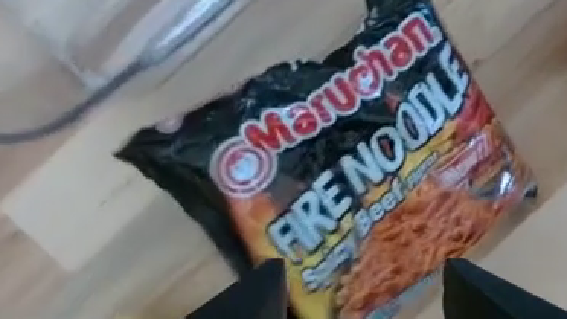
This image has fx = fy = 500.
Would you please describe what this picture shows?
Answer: A Maruchan Fire Noodle spicy beef packet lies on a light wooden surface, with two dark gripper fingertips at the bottom edge and part of a clear object at the upper left.
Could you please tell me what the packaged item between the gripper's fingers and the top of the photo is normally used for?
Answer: It is normally cooked and eaten as a quick meal or snack.
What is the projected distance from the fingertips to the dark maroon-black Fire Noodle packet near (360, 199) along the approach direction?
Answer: 3.1 inches
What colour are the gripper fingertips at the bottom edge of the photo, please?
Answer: Black
